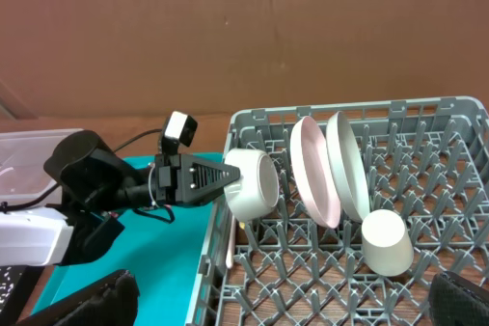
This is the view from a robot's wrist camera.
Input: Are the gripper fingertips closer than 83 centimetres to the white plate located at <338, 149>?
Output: Yep.
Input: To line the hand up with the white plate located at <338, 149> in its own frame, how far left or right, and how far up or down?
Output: In the end effector's frame, pointing the fingers straight at the white plate located at <338, 149> calls for a shift of 2.9 inches right and 3.1 inches down.
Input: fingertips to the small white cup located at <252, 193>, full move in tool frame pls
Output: Shift 1.8 inches left, 5.7 inches down and 12.8 inches forward.
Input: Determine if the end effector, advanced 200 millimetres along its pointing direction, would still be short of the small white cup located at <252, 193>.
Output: Yep.
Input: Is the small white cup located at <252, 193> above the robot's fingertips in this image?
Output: Yep.
